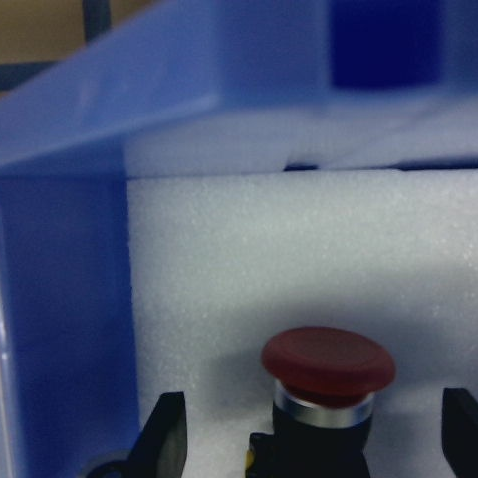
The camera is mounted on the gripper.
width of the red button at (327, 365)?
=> 4 centimeters
